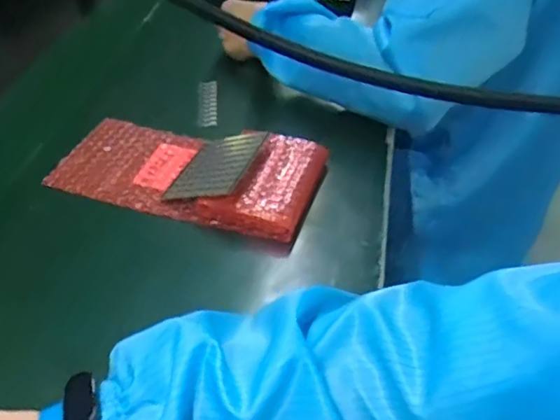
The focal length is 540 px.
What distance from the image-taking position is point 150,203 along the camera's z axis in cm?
53.1

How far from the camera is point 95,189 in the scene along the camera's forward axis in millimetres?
544

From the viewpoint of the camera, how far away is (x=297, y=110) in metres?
0.734

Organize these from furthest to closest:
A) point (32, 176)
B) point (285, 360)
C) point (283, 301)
point (32, 176) > point (283, 301) > point (285, 360)

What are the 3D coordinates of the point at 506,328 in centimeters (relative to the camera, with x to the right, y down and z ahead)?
(11.0, 5.7, 26.2)

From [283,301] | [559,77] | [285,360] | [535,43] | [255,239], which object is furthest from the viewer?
[559,77]

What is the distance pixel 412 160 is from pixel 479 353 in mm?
536

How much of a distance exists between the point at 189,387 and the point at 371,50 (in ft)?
1.245

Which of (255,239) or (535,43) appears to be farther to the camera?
(535,43)

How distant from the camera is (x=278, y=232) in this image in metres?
0.489

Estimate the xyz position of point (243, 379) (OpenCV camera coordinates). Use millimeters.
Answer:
(-22, 102, 325)

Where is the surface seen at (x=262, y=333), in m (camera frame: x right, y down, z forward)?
(-0.011, 0.080, 0.350)

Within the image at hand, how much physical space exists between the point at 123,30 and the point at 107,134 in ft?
2.016

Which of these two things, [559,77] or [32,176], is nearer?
[32,176]

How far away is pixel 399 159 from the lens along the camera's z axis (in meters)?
0.776

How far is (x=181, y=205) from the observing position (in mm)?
527

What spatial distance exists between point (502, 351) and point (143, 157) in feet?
1.433

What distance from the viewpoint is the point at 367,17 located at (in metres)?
0.888

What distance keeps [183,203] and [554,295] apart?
35.2 centimetres

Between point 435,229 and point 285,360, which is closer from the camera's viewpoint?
point 285,360

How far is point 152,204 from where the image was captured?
531 millimetres

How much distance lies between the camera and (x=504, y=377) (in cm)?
25.4

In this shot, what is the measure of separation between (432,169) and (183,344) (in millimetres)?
570
